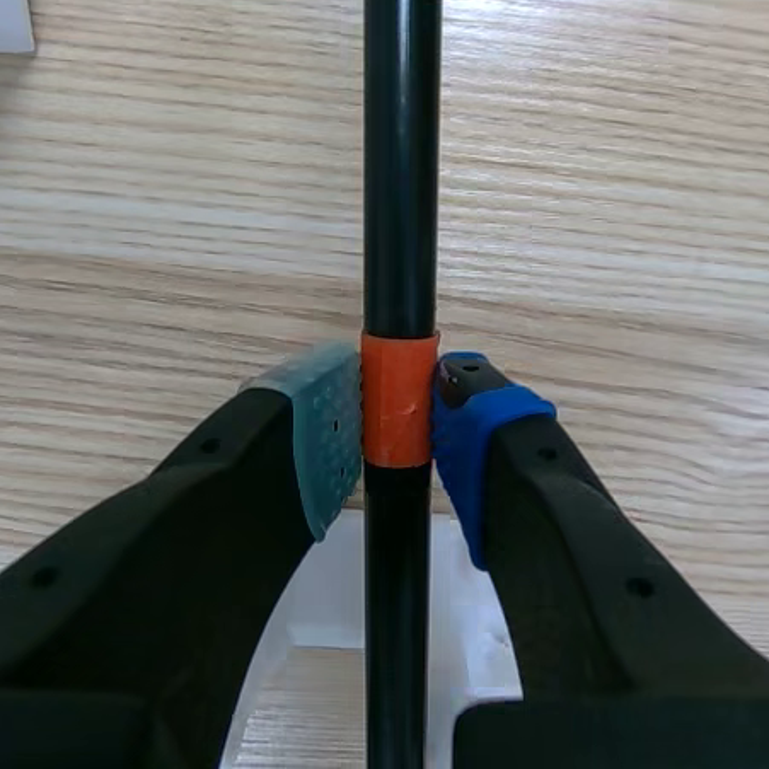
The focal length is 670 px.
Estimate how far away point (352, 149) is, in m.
0.159
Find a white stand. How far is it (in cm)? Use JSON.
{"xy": [331, 595], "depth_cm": 18.0}
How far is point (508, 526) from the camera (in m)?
0.087
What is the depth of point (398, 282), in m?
0.102
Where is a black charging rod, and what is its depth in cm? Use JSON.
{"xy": [401, 156], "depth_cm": 9.7}
